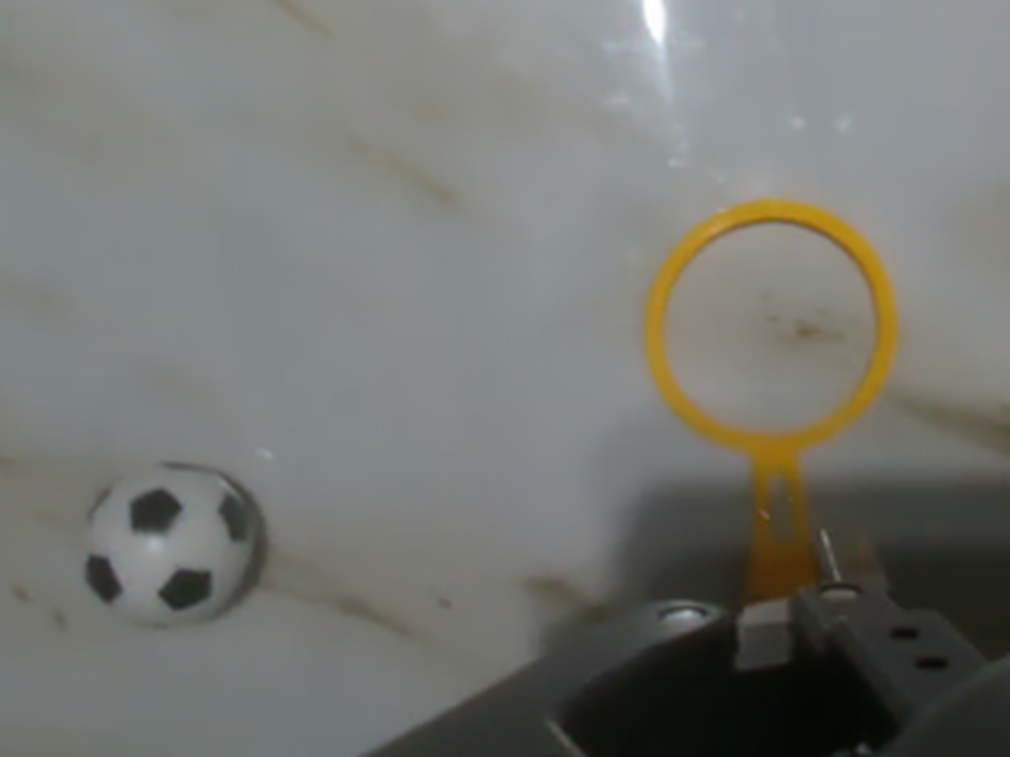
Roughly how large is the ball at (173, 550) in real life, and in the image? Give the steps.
True size ~ 3.3 cm
Edge pixels: (173, 466), (173, 623)
Size in the image = 623 - 466 = 157 px
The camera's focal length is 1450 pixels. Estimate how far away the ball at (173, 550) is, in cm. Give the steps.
Depth = focal length * true size / size in the image = 1450 * 3.3 / 157 = 30.5 cm
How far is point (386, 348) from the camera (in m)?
0.34
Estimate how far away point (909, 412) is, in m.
0.34
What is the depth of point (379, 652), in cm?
34.1
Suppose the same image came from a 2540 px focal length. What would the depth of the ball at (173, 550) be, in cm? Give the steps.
Depth = focal length * true size / size in the image = 2540 * 3.3 / 157 = 53.4 cm
